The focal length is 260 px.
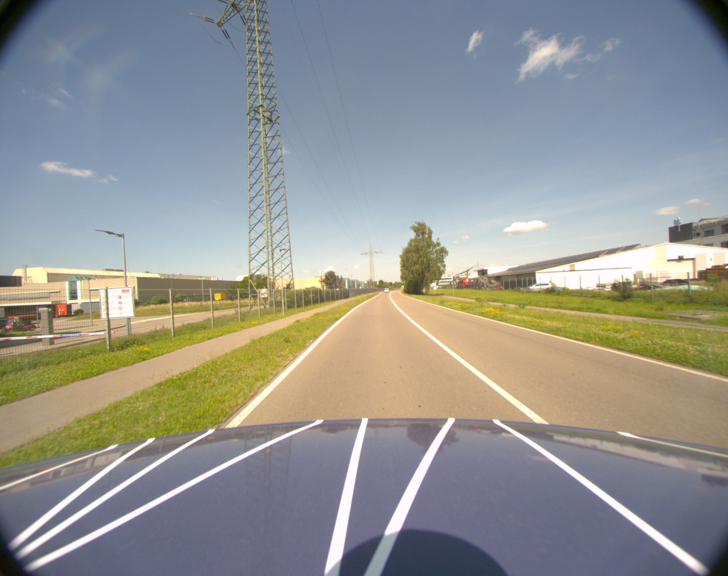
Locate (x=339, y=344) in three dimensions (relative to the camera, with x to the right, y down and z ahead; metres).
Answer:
(-0.78, 1.64, 7.87)

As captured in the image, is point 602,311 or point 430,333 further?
point 602,311

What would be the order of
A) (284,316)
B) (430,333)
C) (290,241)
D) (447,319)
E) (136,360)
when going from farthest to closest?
(290,241)
(284,316)
(447,319)
(430,333)
(136,360)

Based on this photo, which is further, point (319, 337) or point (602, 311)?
point (602, 311)

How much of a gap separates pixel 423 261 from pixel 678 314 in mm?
38610

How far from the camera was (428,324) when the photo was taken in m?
11.7

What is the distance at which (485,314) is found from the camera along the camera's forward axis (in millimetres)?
13350

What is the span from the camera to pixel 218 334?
10.8 metres

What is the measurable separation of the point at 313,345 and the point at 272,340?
1840 millimetres

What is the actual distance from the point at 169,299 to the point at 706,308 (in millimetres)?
30351

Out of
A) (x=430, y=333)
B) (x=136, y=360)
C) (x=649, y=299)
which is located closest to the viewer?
(x=136, y=360)

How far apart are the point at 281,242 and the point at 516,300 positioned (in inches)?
1201

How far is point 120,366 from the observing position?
6.61 meters

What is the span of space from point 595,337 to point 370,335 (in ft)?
21.4

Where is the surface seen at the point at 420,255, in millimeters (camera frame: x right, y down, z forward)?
(10954, -7098, 50981)

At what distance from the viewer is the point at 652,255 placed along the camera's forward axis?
140ft

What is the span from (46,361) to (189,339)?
3.66 meters

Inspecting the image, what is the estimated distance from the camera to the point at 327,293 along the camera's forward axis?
37.8 meters

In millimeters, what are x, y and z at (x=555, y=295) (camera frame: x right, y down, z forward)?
(22487, 585, 30298)

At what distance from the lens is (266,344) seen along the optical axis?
27.4ft

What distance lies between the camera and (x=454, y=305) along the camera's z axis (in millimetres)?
20502

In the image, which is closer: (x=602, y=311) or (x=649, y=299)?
(x=602, y=311)

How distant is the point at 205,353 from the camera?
794 cm
